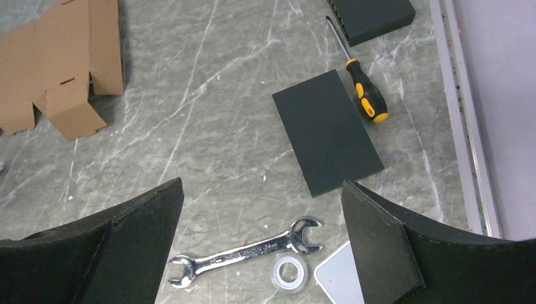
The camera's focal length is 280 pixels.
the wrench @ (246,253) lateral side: left
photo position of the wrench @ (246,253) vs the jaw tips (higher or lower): lower
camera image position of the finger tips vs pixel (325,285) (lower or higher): higher
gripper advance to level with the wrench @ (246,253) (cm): 5.0
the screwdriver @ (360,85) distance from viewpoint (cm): 38.5
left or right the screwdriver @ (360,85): right
